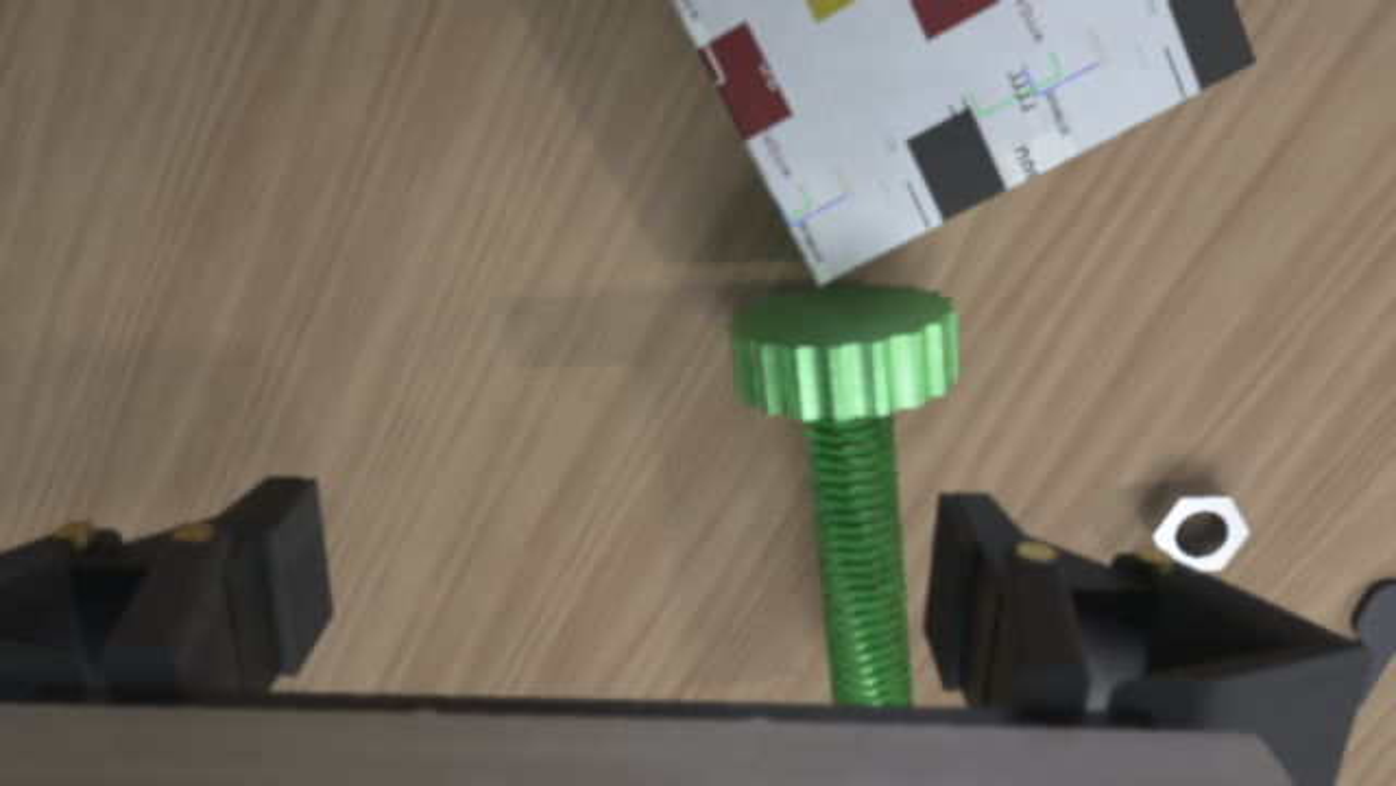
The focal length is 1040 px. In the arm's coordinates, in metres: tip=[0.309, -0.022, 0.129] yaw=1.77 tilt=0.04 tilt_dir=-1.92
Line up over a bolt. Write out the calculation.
Bolt: at (853, 461)
Spot straight below the gripper: (670, 358)
Gap right in the image ≈ 0.042 m
Gap up in the image ≈ -0.011 m
Image right, in the arm's axes = (cos(yaw), sin(yaw)) = (cos(1.77), sin(1.77)) = (-0.198, 0.980)
Image up, in the arm's axes = (-sin(yaw), cos(yaw)) = (-0.980, -0.198)
Move = gap right · image right + gap up · image up = 0.042 · (-0.198, 0.980) + (-0.011) · (-0.980, -0.198) = (0.002, 0.043) m
Target = tip + move = (0.309, -0.022) + (0.002, 0.043) = (0.311, 0.021) m
Length of the move = √(0.002² + 0.043²) = 0.043 m
Already lined up (within 0.02 m)? 0.043 ≥ 0.02, so no
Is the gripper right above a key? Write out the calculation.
Key: at (1377, 627)
Spot straight below the gripper: (670, 358)
Gap right in the image ≈ 0.180 m
Gap up in the image ≈ -0.065 m
Image right, in the arm's axes = (cos(yaw), sin(yaw)) = (cos(1.77), sin(1.77)) = (-0.198, 0.980)
Image up, in the arm's axes = (-sin(yaw), cos(yaw)) = (-0.980, -0.198)
Move = gap right · image right + gap up · image up = 0.180 · (-0.198, 0.980) + (-0.065) · (-0.980, -0.198) = (0.028, 0.189) m
Target = tip + move = (0.309, -0.022) + (0.028, 0.189) = (0.337, 0.167) m
Length of the move = √(0.028² + 0.189²) = 0.191 m
Lined up (within 0.02 m)? 0.191 ≥ 0.02, so no
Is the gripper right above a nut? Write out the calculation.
Nut: at (1185, 503)
Spot straight below the gripper: (670, 358)
Gap right in the image ≈ 0.123 m
Gap up in the image ≈ -0.029 m
Image right, in the arm's axes = (cos(yaw), sin(yaw)) = (cos(1.77), sin(1.77)) = (-0.198, 0.980)
Image up, in the arm's axes = (-sin(yaw), cos(yaw)) = (-0.980, -0.198)
Move = gap right · image right + gap up · image up = 0.123 · (-0.198, 0.980) + (-0.029) · (-0.980, -0.198) = (0.004, 0.126) m
Target = tip + move = (0.309, -0.022) + (0.004, 0.126) = (0.313, 0.104) m
Length of the move = √(0.004² + 0.126²) = 0.126 m
Lined up (within 0.02 m)? 0.126 ≥ 0.02, so no
